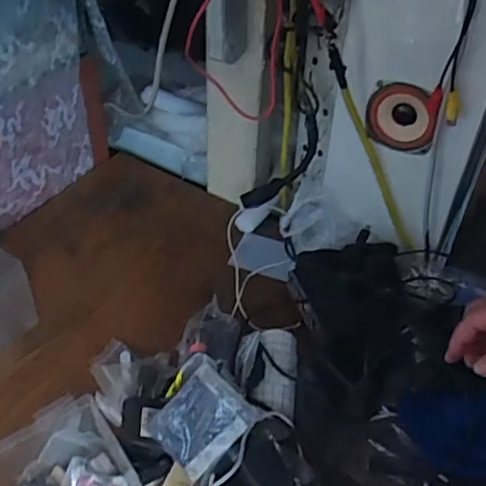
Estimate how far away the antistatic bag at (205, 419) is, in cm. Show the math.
Edge pixels: (235, 385), (168, 455)
Physical size ≈ 8.2 cm
Size in the image = √((235 − 168)² + (455 − 385)²) = 97 px
Focal length ≈ 580 px
Depth = focal length × physical size / size in the image = 580 × 8.2 / 97 = 49.0 cm
